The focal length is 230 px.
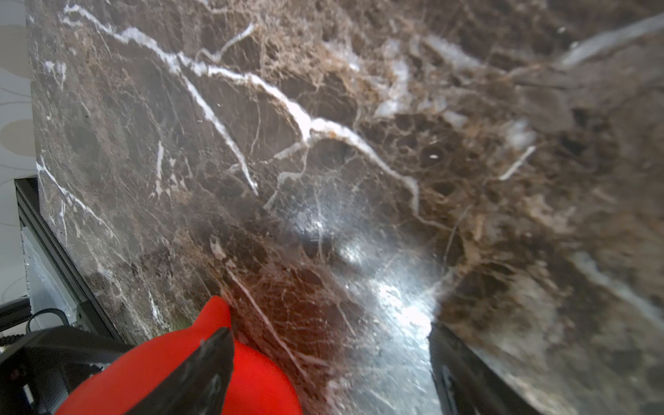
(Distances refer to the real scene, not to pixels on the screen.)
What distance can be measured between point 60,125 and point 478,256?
0.372m

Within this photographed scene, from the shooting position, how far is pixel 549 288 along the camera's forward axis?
0.079m

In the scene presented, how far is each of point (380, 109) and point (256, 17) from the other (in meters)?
0.074

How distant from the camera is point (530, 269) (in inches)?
3.15

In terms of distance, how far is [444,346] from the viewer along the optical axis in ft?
0.274

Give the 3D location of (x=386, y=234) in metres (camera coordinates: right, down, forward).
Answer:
(0.024, 0.012, 0.101)

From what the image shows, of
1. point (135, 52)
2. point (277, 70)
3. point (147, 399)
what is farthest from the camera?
point (135, 52)

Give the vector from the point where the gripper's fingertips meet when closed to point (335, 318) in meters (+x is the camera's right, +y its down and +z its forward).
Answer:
(0.002, 0.005, 0.028)

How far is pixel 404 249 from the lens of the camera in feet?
0.324

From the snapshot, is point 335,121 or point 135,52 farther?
point 135,52

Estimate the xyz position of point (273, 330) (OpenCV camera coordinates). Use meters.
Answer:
(-0.036, 0.074, 0.148)

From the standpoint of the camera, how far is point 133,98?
0.546 ft

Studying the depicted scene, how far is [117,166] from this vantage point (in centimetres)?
19.8

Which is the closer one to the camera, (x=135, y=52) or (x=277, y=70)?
(x=277, y=70)

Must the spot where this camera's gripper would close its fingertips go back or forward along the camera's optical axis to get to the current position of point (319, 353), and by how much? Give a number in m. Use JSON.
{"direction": "forward", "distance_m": 0.038}

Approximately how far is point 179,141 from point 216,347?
12.6cm

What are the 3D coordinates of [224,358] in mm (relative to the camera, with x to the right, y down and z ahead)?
(-41, 54, 88)

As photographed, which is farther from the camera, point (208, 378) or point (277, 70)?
point (277, 70)

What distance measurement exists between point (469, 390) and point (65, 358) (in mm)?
221

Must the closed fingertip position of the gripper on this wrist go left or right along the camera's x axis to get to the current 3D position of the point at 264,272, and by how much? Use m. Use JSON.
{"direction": "left", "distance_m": 0.041}

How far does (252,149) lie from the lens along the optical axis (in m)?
0.126

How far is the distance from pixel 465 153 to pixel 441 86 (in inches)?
0.92

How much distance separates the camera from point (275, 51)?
10.8 centimetres

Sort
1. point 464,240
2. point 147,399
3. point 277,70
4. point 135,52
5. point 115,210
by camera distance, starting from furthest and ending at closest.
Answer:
1. point 115,210
2. point 135,52
3. point 277,70
4. point 464,240
5. point 147,399

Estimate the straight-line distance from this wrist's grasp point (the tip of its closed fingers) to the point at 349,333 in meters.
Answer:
0.029

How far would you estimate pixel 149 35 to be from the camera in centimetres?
14.5

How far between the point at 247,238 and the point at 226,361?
0.212 feet
